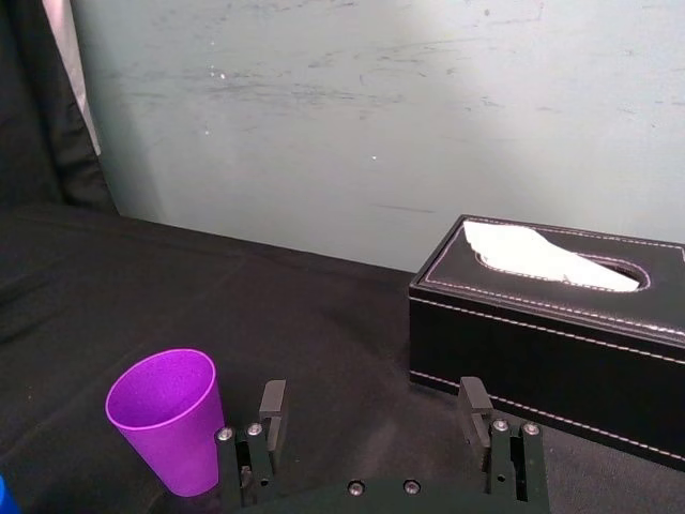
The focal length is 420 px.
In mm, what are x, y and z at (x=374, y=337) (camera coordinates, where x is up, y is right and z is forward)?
(-69, 25, 394)

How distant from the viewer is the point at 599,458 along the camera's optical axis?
0.27 metres

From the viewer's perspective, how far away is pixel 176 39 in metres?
0.82

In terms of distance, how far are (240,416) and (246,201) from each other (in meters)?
0.68

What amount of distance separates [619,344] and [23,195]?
98.3cm

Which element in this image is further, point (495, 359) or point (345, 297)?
point (345, 297)

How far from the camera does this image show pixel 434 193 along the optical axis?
70.5 centimetres

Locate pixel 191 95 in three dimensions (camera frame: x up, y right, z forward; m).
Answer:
(0.350, -0.324, 0.872)

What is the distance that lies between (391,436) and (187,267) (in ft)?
1.18

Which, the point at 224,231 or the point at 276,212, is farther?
the point at 224,231

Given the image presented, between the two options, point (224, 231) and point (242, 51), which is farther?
point (224, 231)

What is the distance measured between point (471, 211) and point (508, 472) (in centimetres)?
58.8

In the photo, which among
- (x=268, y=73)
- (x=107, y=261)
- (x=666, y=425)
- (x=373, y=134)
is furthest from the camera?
(x=268, y=73)

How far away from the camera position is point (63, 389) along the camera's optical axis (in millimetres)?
373

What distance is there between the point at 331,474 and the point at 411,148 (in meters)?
0.54

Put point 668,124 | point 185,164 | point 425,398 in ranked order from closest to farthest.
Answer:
point 425,398 → point 668,124 → point 185,164

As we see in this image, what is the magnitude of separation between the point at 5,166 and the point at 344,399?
0.82 meters

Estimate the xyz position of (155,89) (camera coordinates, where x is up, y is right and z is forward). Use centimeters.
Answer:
(38.2, -41.8, 91.6)

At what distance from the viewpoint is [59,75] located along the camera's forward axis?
0.81 metres

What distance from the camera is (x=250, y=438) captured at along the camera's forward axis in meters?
0.15

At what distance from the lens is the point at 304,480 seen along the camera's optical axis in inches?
10.98

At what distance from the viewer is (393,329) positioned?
40.2cm

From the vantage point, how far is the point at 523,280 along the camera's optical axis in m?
0.29
